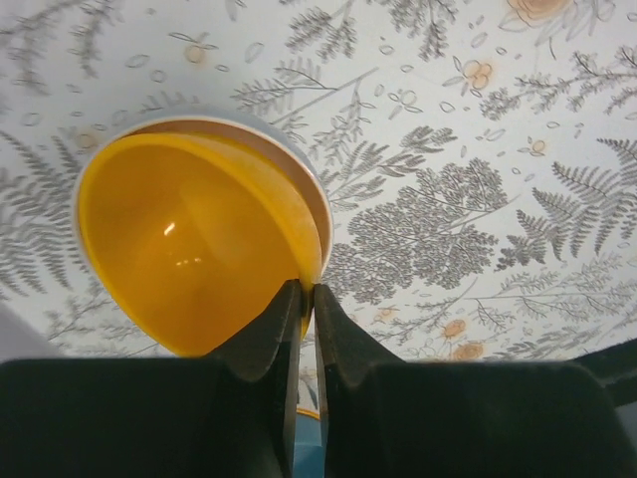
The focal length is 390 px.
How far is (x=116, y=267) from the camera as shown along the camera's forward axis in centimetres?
17.1

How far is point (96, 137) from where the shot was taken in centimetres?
21.2

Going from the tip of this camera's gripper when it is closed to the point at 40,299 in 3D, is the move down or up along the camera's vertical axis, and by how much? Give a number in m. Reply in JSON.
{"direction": "down", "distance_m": 0.021}

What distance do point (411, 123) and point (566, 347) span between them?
0.928 ft

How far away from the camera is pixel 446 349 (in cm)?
34.5

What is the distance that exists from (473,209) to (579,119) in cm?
8.1

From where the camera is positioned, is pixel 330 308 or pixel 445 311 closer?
pixel 330 308

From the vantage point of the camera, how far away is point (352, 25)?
195 mm

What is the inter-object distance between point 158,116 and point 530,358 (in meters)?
0.38

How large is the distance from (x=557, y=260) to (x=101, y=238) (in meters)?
0.31

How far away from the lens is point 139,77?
0.20 metres

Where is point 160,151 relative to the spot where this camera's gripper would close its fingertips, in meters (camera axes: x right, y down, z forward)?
(-0.058, -0.054, 0.004)

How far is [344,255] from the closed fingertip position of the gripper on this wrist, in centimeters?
12.8

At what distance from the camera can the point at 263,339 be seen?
0.09 meters

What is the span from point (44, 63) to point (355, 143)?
0.17 m

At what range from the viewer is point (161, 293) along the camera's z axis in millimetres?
182

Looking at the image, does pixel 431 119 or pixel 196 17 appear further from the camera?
pixel 431 119

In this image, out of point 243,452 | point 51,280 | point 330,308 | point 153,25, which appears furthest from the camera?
point 51,280

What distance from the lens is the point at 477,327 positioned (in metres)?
0.33

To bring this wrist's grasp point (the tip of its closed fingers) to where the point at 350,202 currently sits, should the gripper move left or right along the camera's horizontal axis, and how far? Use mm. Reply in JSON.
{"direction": "right", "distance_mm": 27}

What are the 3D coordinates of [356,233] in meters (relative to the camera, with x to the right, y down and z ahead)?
(0.031, -0.006, 0.266)

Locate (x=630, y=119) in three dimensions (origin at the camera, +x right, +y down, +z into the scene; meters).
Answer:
(0.198, -0.077, 0.239)

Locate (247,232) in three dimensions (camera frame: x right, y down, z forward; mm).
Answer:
(-30, -5, 183)

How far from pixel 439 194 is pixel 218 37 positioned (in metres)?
0.16

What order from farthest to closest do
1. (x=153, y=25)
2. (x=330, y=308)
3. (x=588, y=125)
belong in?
(x=588, y=125), (x=153, y=25), (x=330, y=308)

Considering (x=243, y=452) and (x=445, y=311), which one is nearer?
(x=243, y=452)

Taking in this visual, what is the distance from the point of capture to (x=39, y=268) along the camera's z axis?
255mm
